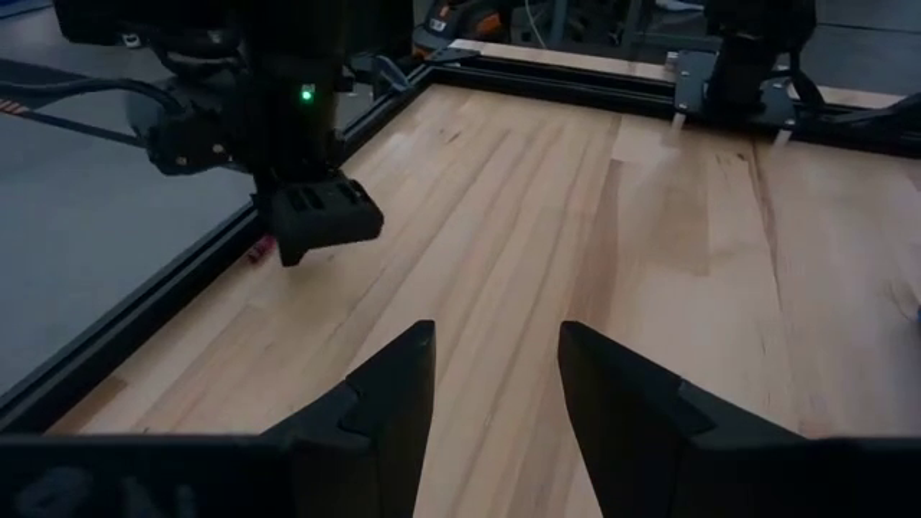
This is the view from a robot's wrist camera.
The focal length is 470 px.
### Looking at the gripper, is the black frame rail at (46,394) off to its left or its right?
left

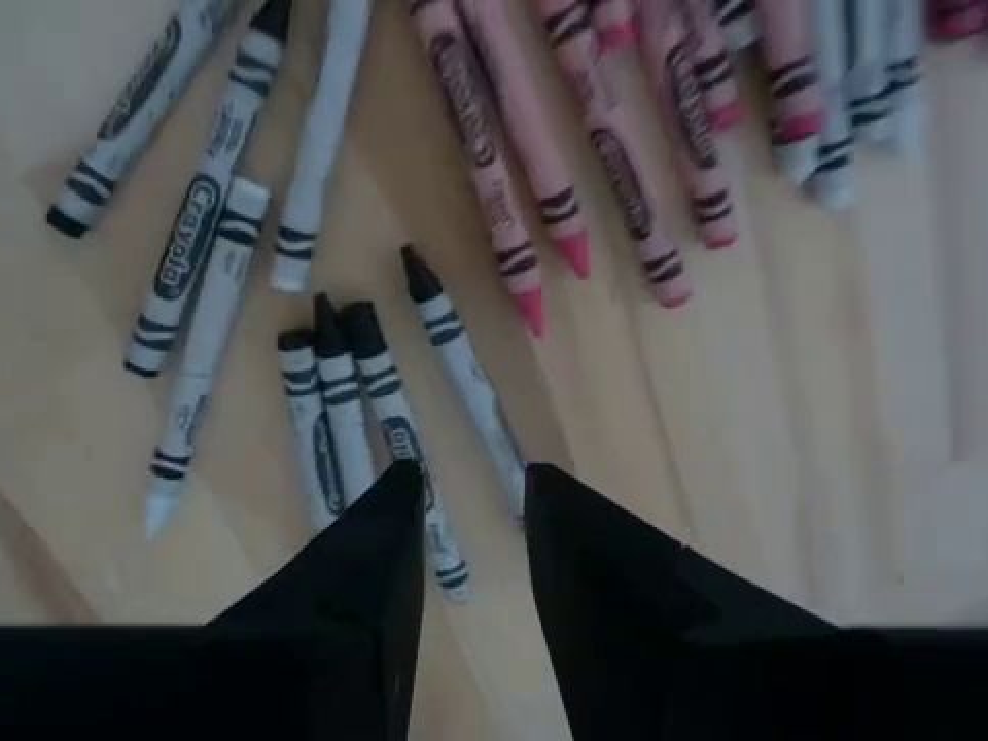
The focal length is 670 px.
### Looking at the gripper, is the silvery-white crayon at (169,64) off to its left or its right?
left

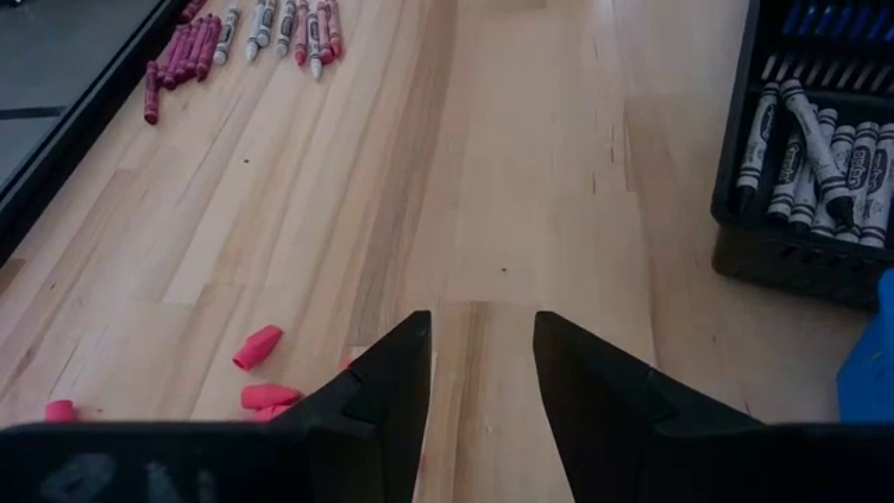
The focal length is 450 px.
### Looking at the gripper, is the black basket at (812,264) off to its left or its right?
right

